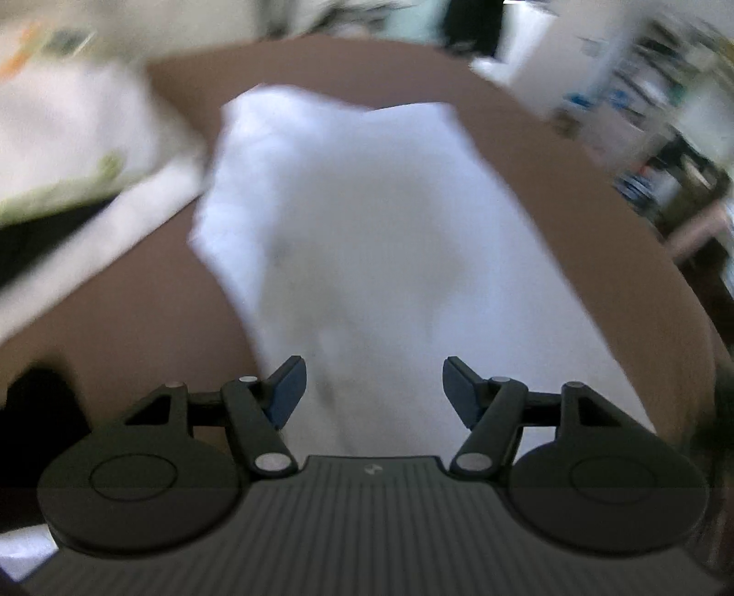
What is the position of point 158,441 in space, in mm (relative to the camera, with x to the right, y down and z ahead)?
(-48, 32, 62)

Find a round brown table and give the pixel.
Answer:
(138, 312)

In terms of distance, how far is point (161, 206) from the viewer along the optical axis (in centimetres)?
25.8

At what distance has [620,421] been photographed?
0.071 metres

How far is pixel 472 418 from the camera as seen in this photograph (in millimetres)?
110

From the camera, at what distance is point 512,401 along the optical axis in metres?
0.090

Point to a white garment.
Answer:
[367, 239]

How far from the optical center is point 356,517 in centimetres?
4.7

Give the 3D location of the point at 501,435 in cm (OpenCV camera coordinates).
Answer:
(3.1, 3.2, 7.3)

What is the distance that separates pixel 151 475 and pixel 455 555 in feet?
0.187

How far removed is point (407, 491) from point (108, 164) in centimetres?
30.4

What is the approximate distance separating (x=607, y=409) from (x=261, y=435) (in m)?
0.092

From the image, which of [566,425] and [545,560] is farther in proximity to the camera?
[566,425]

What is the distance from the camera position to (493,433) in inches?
2.92

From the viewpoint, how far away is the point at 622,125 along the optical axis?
225.7cm

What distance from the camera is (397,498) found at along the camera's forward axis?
5.1 cm

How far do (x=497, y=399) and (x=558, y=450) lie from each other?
32 mm

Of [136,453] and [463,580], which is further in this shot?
[136,453]

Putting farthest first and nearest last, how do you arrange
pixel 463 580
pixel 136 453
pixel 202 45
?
pixel 202 45, pixel 136 453, pixel 463 580
